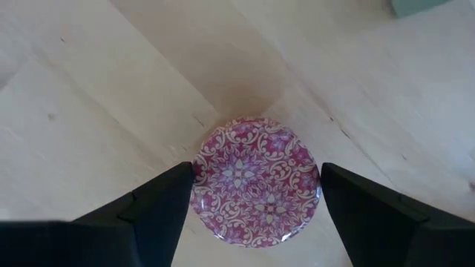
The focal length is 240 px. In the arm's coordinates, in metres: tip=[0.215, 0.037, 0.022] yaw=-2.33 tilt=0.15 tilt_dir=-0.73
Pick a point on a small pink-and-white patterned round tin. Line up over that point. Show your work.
Small pink-and-white patterned round tin: pixel (255, 180)
Going straight down, the gripper lands at: (259, 172)
Offset right in the picture ≈ -0.002 m
Offset up in the picture ≈ -0.001 m
Picture right, in the arm's axes = (cos(yaw), sin(yaw)) = (cos(-2.33), sin(-2.33)) = (-0.688, -0.725)
Picture up, in the arm's axes = (-sin(yaw), cos(yaw)) = (0.725, -0.688)
Move = offset right * picture right + offset up * picture up = -0.002 * (-0.688, -0.725) + (-0.001) * (0.725, -0.688) = (0.001, 0.002) m
Goal = tip + move = (0.215, 0.037) + (0.001, 0.002) = (0.216, 0.039) m
Length of the move = sqrt(0.001^2 + 0.002^2) = 0.002 m
Lined up already (within 0.02 m)? 0.002 < 0.02, so yes
